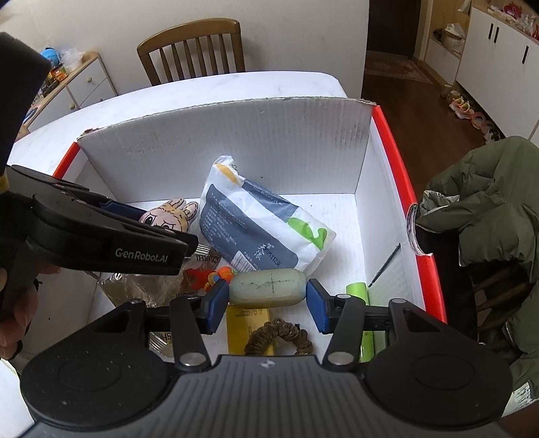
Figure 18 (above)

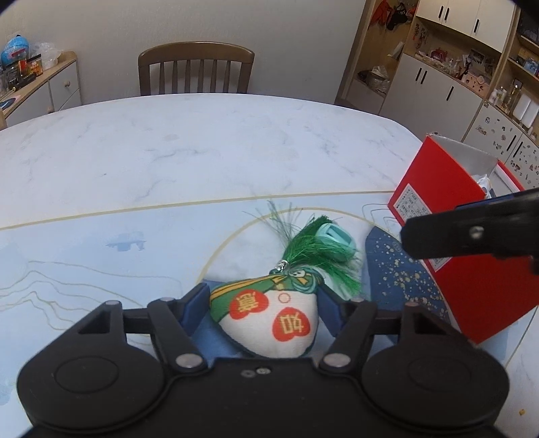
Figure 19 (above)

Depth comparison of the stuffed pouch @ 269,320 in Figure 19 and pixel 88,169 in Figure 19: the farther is pixel 88,169 in Figure 19.
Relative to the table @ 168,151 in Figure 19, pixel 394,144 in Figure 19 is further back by 15.5 cm.
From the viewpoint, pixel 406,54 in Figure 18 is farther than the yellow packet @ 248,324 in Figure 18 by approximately 187.2 cm.
